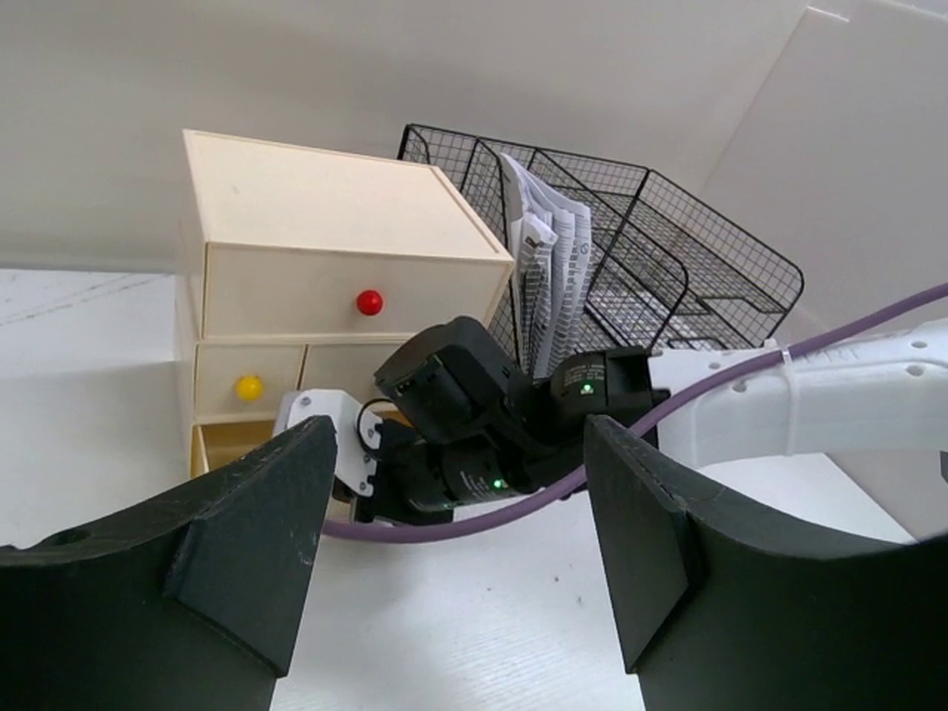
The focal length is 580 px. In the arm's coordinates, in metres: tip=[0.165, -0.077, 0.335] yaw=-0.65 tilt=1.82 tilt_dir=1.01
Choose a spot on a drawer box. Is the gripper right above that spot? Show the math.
Drawer box: pixel (291, 230)
Spot straight below the gripper: below the picture
Error right in the picture ≈ -0.096 m
Error up in the picture ≈ 0.256 m
Picture right, in the arm's axes = (cos(yaw), sin(yaw)) = (cos(-0.65), sin(-0.65)) = (0.796, -0.605)
Picture up, in the arm's axes = (-sin(yaw), cos(yaw)) = (0.605, 0.796)
Move = error right × picture right + error up × picture up = -0.096 × (0.796, -0.605) + 0.256 × (0.605, 0.796) = (0.078, 0.262) m
New position = tip + move = (0.165, -0.077) + (0.078, 0.262) = (0.243, 0.185) m
Length of the move = √(0.078² + 0.262²) = 0.273 m
Lined up (within 0.02 m)? 0.273 ≥ 0.02, so no
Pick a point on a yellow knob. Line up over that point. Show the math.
Yellow knob: pixel (248, 388)
Spot straight below the gripper: below the picture
Error right in the picture ≈ -0.103 m
Error up in the picture ≈ 0.225 m
Picture right, in the arm's axes = (cos(yaw), sin(yaw)) = (cos(-0.65), sin(-0.65)) = (0.796, -0.605)
Picture up, in the arm's axes = (-sin(yaw), cos(yaw)) = (0.605, 0.796)
Move = error right × picture right + error up × picture up = -0.103 × (0.796, -0.605) + 0.225 × (0.605, 0.796) = (0.054, 0.241) m
New position = tip + move = (0.165, -0.077) + (0.054, 0.241) = (0.219, 0.164) m
Length of the move = √(0.054² + 0.241²) = 0.247 m
Lined up to begin with (within 0.02 m)? 0.247 ≥ 0.02, so no
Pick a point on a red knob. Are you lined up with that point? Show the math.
Red knob: pixel (371, 302)
Spot straight below the gripper: below the picture
Error right in the picture ≈ -0.032 m
Error up in the picture ≈ 0.254 m
Picture right, in the arm's axes = (cos(yaw), sin(yaw)) = (cos(-0.65), sin(-0.65)) = (0.796, -0.605)
Picture up, in the arm's axes = (-sin(yaw), cos(yaw)) = (0.605, 0.796)
Move = error right × picture right + error up × picture up = -0.032 × (0.796, -0.605) + 0.254 × (0.605, 0.796) = (0.128, 0.222) m
New position = tip + move = (0.165, -0.077) + (0.128, 0.222) = (0.293, 0.145) m
Length of the move = √(0.128² + 0.222²) = 0.256 m
Lined up (within 0.02 m)? 0.256 ≥ 0.02, so no
